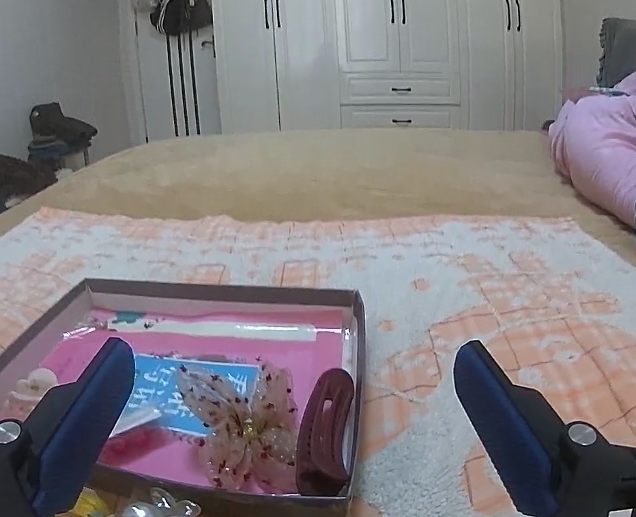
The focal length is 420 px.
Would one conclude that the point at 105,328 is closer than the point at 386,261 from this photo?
Yes

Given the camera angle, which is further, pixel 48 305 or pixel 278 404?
pixel 48 305

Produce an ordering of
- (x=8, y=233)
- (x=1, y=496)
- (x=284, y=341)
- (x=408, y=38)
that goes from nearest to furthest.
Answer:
(x=1, y=496), (x=284, y=341), (x=8, y=233), (x=408, y=38)

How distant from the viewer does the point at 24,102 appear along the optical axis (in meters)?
1.882

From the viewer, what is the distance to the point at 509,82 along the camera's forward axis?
7.817ft

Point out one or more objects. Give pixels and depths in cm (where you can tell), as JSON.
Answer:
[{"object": "sheer flower clip", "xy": [241, 418], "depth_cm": 25.6}, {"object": "tray", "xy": [353, 329]}]

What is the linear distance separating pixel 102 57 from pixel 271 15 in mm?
1404

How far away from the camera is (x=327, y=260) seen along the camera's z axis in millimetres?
515

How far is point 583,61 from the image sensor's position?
6.672 ft

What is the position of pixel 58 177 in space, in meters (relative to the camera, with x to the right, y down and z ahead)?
(-1.239, -0.371, 1.703)

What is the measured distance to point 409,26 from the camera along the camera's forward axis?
230.2 centimetres

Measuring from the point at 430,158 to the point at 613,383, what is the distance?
3.034 feet

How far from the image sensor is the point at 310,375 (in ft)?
1.105

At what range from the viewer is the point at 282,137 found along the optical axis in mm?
1533

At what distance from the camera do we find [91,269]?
1.686ft

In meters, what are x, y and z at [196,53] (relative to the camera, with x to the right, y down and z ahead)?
(-0.940, -1.591, 2.894)

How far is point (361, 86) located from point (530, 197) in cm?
196.4

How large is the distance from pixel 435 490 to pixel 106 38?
3500 millimetres
